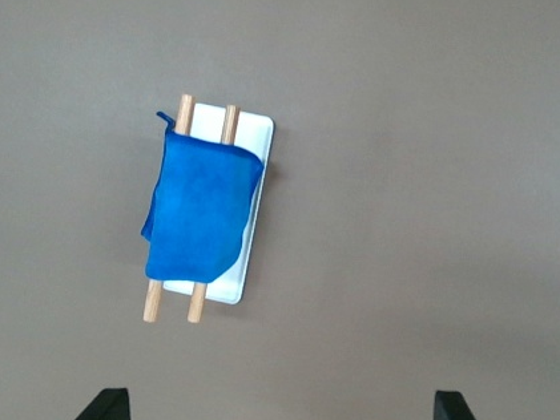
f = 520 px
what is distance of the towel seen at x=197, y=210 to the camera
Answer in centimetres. 54.6
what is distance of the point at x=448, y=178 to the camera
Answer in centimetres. 62.9
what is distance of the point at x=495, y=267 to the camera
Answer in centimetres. 62.7
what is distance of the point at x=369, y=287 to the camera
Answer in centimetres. 64.8
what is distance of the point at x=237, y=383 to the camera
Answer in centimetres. 67.6
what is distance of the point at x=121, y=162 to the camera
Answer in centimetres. 68.1
